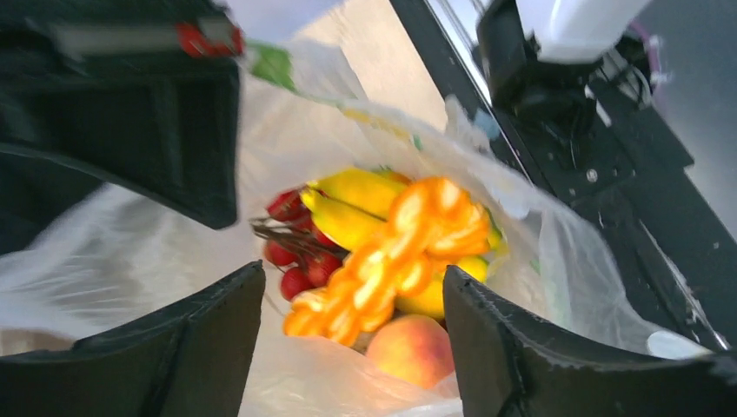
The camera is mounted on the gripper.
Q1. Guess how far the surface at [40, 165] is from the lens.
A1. 398 millimeters.

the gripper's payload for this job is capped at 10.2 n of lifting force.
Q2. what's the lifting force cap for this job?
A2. 10.2 n

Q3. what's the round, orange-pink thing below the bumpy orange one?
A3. it looks like a peach, maybe a toy one.

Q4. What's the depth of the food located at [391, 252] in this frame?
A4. 284 millimeters.

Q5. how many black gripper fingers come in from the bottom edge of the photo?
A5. two

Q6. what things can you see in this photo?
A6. there's a whitish plastic bag holding yellow banana-like pieces, small red round fruit, a peach-like fruit and a bumpy orange thing, with black gripper fingers and some black equipment around it.

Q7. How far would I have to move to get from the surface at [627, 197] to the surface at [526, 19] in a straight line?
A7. 199 millimeters.

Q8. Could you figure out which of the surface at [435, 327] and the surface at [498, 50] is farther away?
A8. The surface at [435, 327].

